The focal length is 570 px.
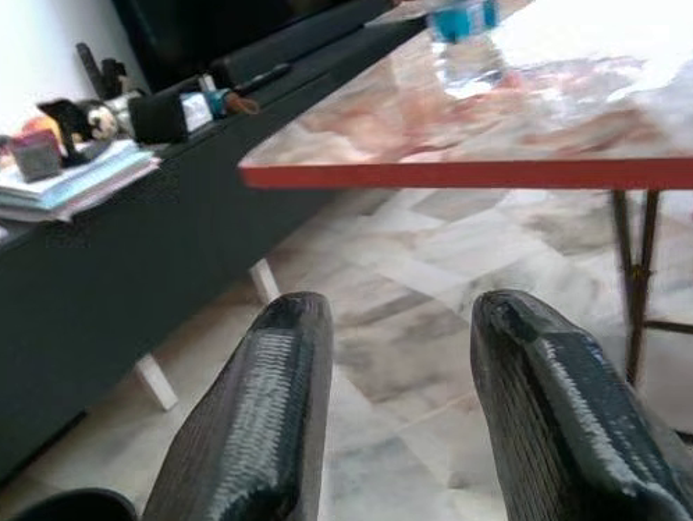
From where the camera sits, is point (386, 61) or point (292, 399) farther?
point (386, 61)

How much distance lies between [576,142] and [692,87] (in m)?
0.064

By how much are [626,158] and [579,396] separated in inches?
10.80

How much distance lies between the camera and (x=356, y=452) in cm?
111.8

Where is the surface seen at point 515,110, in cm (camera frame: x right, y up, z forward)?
(11.8, 10.5, 39.2)

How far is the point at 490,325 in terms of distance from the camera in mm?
88

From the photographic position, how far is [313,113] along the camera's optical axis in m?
0.546

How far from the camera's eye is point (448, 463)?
103.7 centimetres

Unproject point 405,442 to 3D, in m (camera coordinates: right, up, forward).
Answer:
(0.116, -0.360, 1.106)

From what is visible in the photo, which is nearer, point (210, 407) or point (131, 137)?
point (210, 407)

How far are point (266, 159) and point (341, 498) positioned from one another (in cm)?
77.3

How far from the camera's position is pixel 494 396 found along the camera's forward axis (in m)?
0.081

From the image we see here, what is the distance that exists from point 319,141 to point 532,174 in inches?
7.69

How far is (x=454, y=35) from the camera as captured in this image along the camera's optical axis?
428 mm

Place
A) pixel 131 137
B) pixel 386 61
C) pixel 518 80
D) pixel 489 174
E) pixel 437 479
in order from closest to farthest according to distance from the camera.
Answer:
pixel 489 174, pixel 518 80, pixel 386 61, pixel 437 479, pixel 131 137

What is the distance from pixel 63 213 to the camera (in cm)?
96.2

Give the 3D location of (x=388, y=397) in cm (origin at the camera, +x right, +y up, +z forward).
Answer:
(9.1, -29.9, 122.1)

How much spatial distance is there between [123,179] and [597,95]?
2.912 feet

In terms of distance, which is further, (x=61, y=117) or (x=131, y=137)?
(x=131, y=137)

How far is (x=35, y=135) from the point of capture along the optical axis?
3.413 feet

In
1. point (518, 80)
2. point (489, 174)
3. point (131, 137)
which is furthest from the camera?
point (131, 137)

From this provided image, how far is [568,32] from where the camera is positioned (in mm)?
451

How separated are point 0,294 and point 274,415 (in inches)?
41.04
